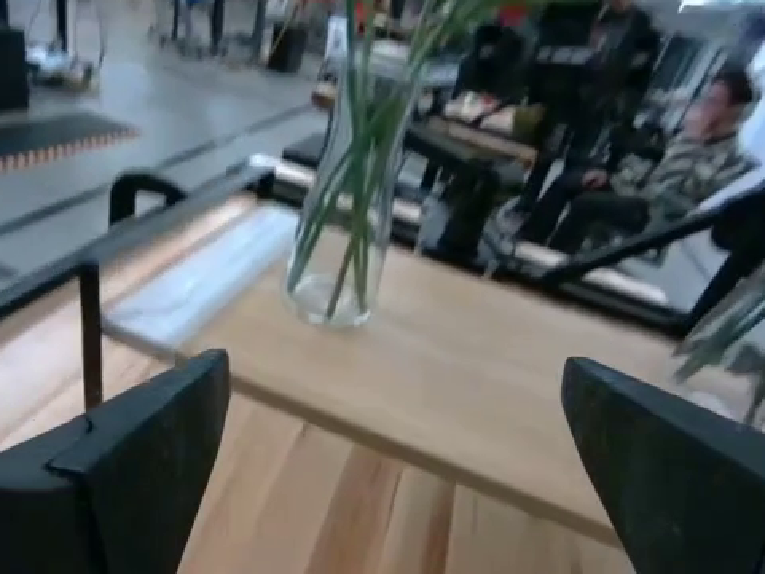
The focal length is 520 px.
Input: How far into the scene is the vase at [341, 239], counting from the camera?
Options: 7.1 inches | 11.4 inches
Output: 11.4 inches
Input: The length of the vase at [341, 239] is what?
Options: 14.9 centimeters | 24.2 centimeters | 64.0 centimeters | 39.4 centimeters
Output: 14.9 centimeters
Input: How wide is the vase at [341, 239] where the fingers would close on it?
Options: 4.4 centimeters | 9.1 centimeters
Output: 4.4 centimeters
